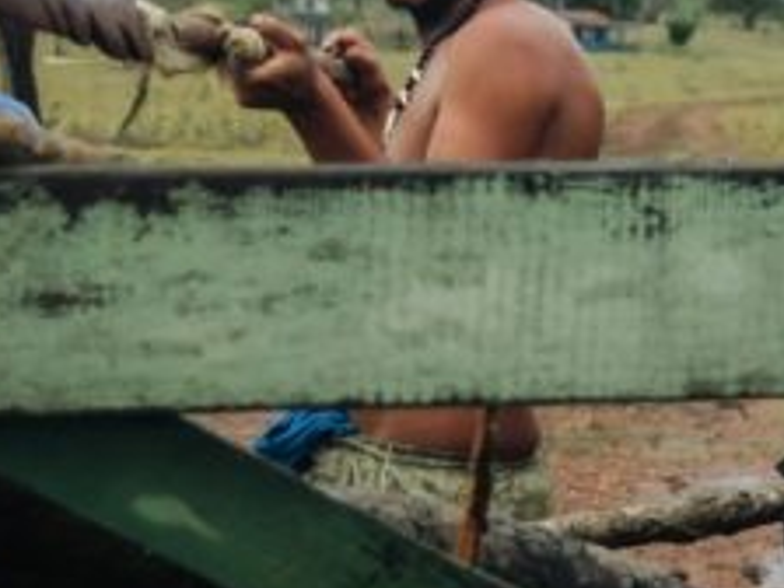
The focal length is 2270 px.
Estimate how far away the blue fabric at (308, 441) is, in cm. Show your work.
Endpoints: (272, 463), (342, 408)
True size ≈ 13.1 cm
Apparent size = √((342 - 272)² + (463 - 408)²) = 89 px
Distance = focal length · true size / apparent size = 2270 · 13.1 / 89 = 334.1 cm
